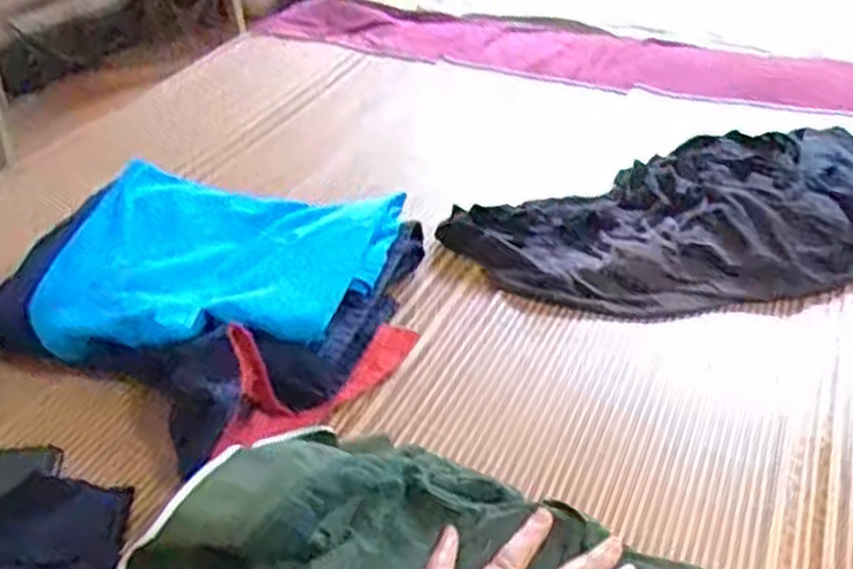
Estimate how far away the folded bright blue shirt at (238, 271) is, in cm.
74.8
